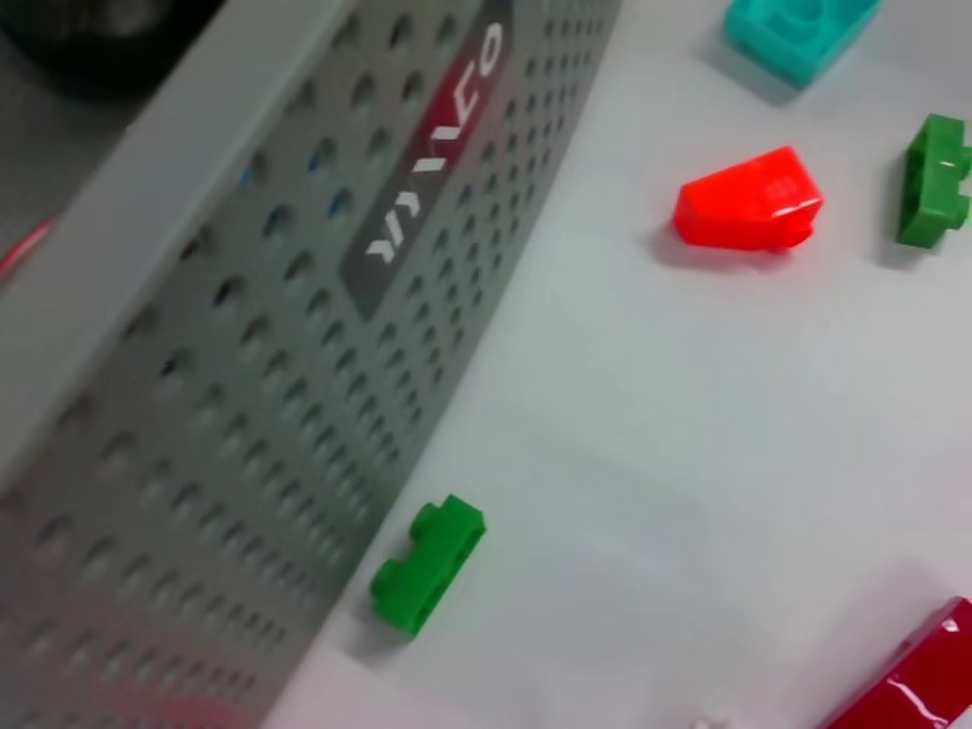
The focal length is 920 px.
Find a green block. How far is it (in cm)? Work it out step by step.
Location: (410, 588)
Opposite edges: (386, 620), (464, 502)
Size in pixels = √((464 − 386)² + (620 − 502)²) = 141 px
Actual size ≈ 3.1 cm
Distance from the camera = focal length × actual size / size in pixels = 920 × 3.1 / 141 = 20.2 cm
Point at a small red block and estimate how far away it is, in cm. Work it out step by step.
Location: (761, 204)
Opposite edges: (731, 167), (763, 249)
Size in pixels = √((763 − 731)² + (249 − 167)²) = 88 px
Actual size ≈ 2.3 cm
Distance from the camera = focal length × actual size / size in pixels = 920 × 2.3 / 88 = 24.0 cm
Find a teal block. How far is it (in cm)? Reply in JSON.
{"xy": [795, 37], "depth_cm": 26.5}
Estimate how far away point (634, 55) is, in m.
0.278
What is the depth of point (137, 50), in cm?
25.6
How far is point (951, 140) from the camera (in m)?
0.245
